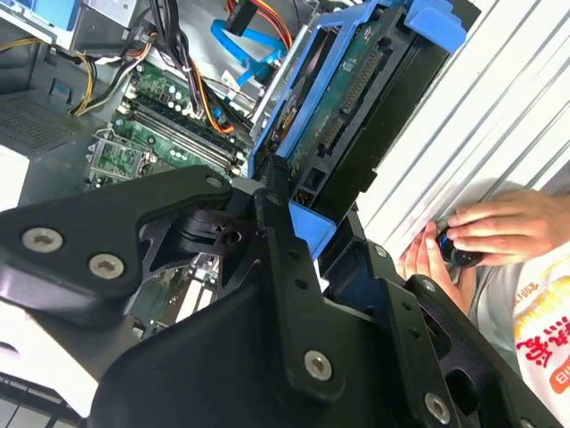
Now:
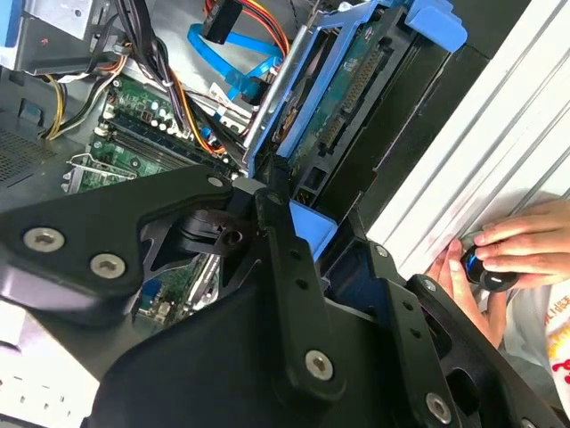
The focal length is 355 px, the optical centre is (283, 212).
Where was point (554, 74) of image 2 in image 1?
[518, 78]
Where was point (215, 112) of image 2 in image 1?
[226, 97]
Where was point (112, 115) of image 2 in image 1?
[135, 95]
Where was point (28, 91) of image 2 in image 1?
[60, 72]
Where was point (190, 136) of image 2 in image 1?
[202, 118]
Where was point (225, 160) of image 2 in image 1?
[232, 140]
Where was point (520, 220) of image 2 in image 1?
[488, 206]
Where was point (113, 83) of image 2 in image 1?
[137, 68]
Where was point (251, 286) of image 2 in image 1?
on the gripper
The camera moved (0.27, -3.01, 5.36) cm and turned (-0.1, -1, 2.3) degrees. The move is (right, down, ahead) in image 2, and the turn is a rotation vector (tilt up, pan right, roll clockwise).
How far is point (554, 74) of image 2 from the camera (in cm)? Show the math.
Match in image 1: (518, 78)
Lens distortion: small
With the camera's turn undone = (518, 78) rotated by (0.1, 1, -2.3) degrees = (521, 66)
Disparity in x = 521 - 554 = -33 px
Pixels from centre = 521 - 283 = 238 px
Depth = (focal length × move right - pixels from centre × move ahead) / disparity = (355 × 0.27 - 238 × 5.36) / (-33) = (95.85 - 1275.68) / (-33) = -1179.83 / (-33) = 35.8 cm
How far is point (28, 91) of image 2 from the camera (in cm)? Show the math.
Match in image 1: (60, 72)
Lens distortion: small
With the camera's turn undone = (60, 72) rotated by (0.1, 1, -2.3) degrees = (63, 82)
Disparity in x = 63 - 28 = 35 px
Pixels from centre = 63 - 283 = -220 px
Depth = (focal length × move right - pixels from centre × move ahead) / disparity = (355 × 0.27 - (-220) × 5.36) / 35 = (95.85 - (-1179.2)) / 35 = 1275.05 / 35 = 36.4 cm
